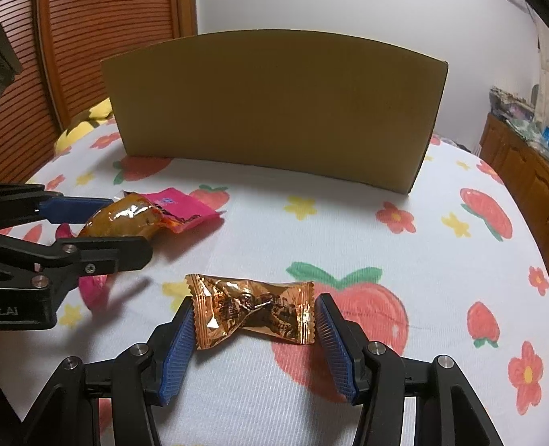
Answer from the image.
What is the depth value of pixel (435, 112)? 140 mm.
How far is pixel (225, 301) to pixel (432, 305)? 120 mm.
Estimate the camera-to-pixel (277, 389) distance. 92 mm.
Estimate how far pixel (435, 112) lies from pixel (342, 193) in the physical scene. 102 mm.
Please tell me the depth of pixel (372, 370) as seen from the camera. 66 mm.
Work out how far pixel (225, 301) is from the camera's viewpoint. 105 mm.
